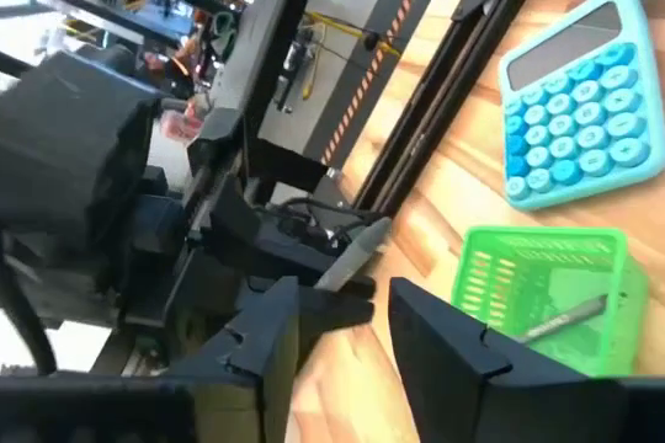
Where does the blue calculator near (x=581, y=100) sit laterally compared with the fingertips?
19.0 centimetres to the right

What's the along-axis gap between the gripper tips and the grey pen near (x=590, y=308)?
13.6 centimetres

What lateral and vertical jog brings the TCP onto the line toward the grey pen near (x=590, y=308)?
18.0 centimetres to the right, 9.1 centimetres down

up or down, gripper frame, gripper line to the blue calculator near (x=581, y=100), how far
3.9 centimetres up

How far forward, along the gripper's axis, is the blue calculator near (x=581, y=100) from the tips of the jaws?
21.0 centimetres

